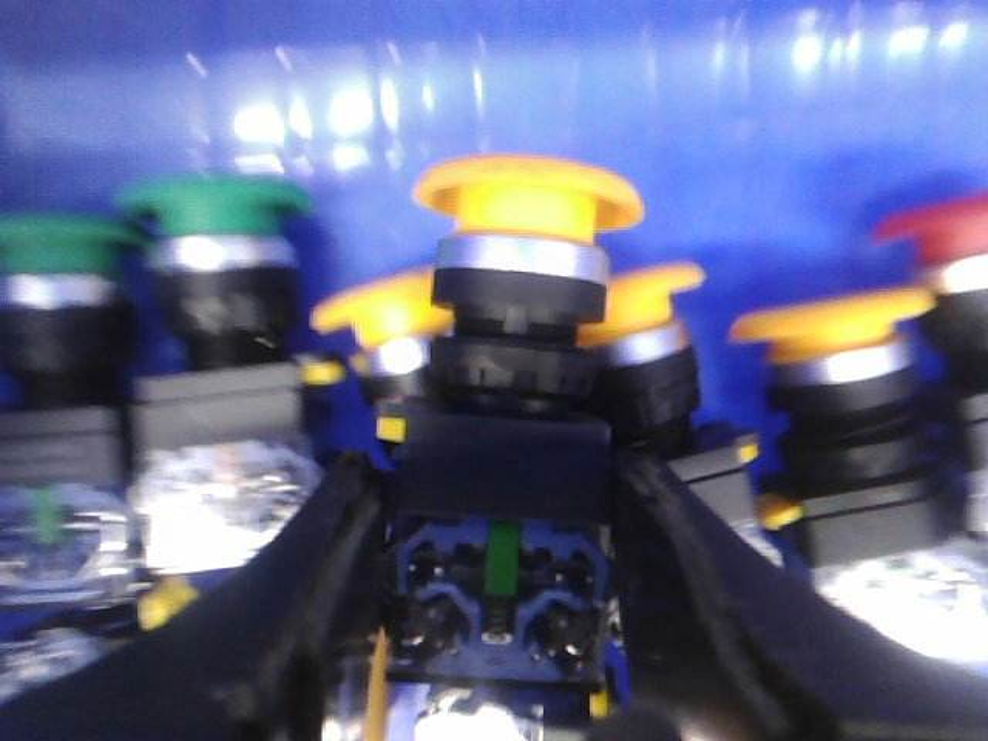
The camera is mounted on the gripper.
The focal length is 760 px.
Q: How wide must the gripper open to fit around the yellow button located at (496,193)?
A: About 1.3 cm
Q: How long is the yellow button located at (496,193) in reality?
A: About 4.0 cm
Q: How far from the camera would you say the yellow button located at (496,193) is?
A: About 12.7 cm
